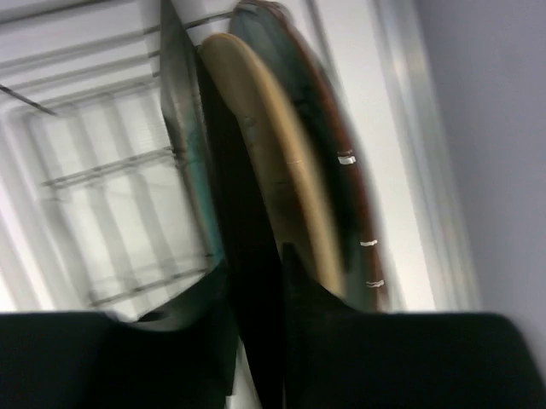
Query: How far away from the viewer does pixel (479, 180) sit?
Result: It's about 331 millimetres away.
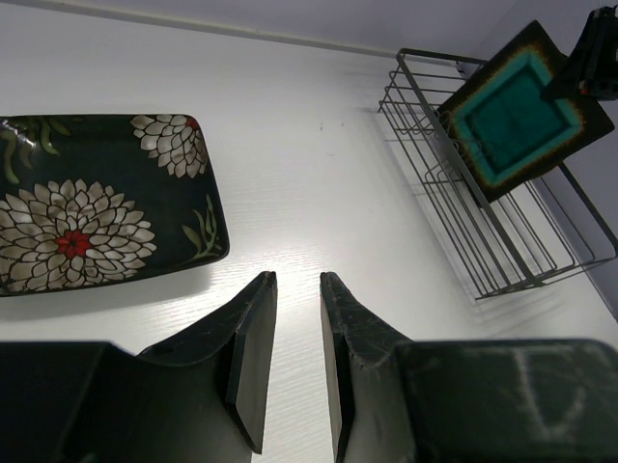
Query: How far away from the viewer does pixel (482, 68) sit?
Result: It's about 606 millimetres away.
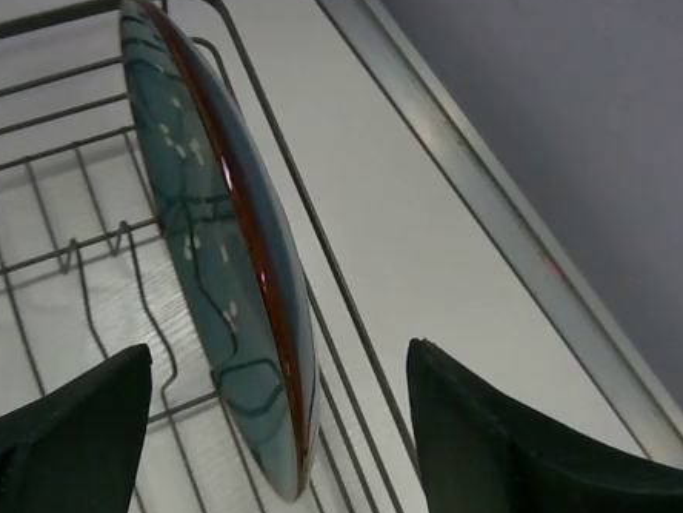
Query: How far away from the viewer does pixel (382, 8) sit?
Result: It's about 448 millimetres away.
